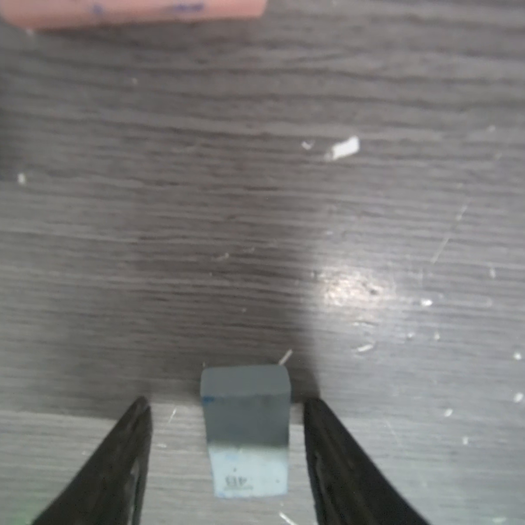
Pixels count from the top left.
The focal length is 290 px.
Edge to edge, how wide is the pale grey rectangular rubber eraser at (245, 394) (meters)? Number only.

0.023

